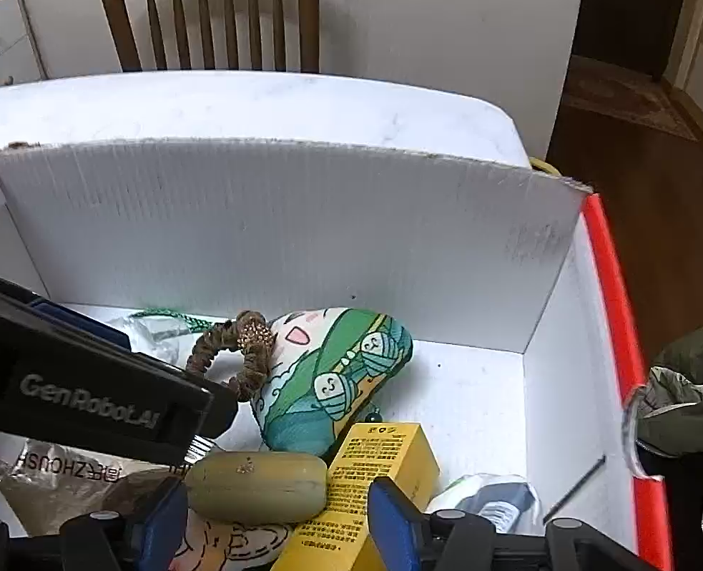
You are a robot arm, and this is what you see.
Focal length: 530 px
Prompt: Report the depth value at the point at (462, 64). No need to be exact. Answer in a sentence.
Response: It's about 1143 mm away.

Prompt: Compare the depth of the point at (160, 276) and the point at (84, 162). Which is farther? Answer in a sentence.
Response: The point at (160, 276) is the farther one.

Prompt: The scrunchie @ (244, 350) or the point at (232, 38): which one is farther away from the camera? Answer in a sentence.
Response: My answer is the point at (232, 38).

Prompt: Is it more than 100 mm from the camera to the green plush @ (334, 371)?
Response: yes

